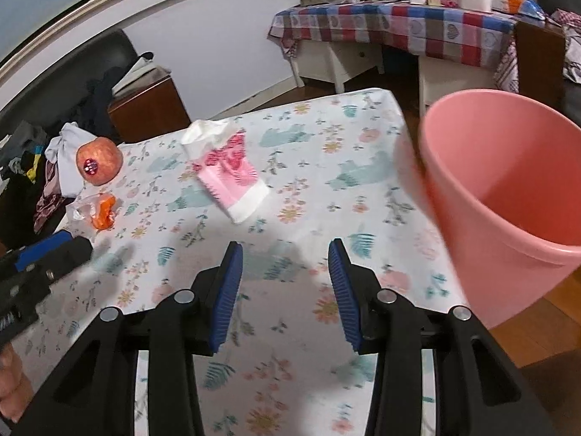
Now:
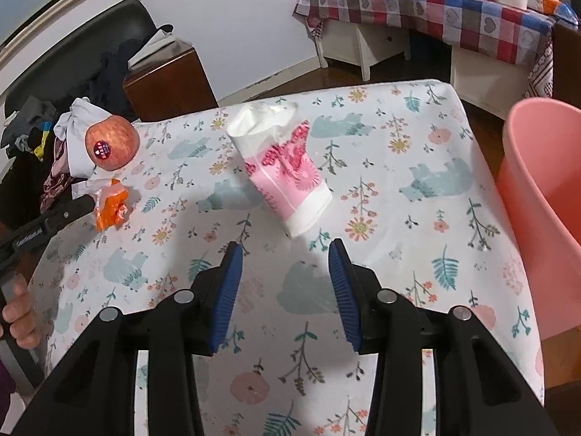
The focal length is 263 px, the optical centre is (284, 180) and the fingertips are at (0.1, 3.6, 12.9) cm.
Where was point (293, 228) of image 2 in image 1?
[236, 216]
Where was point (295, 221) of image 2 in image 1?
[237, 210]
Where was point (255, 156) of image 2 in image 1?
[199, 158]
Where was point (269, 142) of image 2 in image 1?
[209, 147]
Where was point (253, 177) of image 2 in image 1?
[200, 175]
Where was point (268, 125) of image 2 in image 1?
[208, 134]
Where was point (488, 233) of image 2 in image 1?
[403, 210]
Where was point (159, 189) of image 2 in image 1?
[138, 197]
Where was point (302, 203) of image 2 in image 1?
[243, 196]
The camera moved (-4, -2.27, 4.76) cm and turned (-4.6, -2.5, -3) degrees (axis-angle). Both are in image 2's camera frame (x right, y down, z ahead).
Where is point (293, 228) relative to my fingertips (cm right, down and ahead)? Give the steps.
Match in image 1: (236, 216)
Lens distortion: small
With the camera's turn undone = (236, 216) rotated by (4.6, 2.5, 3) degrees = (247, 192)
Parallax in x = 247 − 293 = -46 px
Pixels from centre = 247 − 284 = -37 px
Depth = (focal length × move right − pixels from centre × move ahead) ÷ parallax = (263 × (-4) − (-37) × 4.76) ÷ (-46) = (-1052 − (-176.12)) ÷ (-46) = -875.88 ÷ (-46) = 19.0 cm
Right of the camera = (x − centre x) × depth ÷ focal length = (293 − 284) × 19.0 ÷ 263 = 0.7 cm
Down from the camera = (y − centre y) × depth ÷ focal length = (228 − 180) × 19.0 ÷ 263 = 3.5 cm
Offset = (right, down, depth) − fingertips = (0.7, 3.5, 19.0) − (0.1, 3.6, 12.9) = (0.6, -0.1, 6.1) cm
Between the fingers? no
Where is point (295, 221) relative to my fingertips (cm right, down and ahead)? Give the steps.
Match in image 1: (237, 210)
Lens distortion: small
With the camera's turn undone = (237, 210) rotated by (4.6, 2.5, 3) degrees = (248, 186)
Parallax in x = 248 − 295 = -47 px
Pixels from centre = 248 − 284 = -36 px
Depth = (focal length × move right − pixels from centre × move ahead) ÷ parallax = (263 × (-4) − (-36) × 4.76) ÷ (-47) = (-1052 − (-171.36)) ÷ (-47) = -880.64 ÷ (-47) = 18.7 cm
Right of the camera = (x − centre x) × depth ÷ focal length = (295 − 284) × 18.7 ÷ 263 = 0.8 cm
Down from the camera = (y − centre y) × depth ÷ focal length = (221 − 180) × 18.7 ÷ 263 = 2.9 cm
Offset = (right, down, depth) − fingertips = (0.8, 2.9, 18.7) − (0.1, 3.6, 12.9) = (0.7, -0.7, 5.8) cm
Between the fingers? no
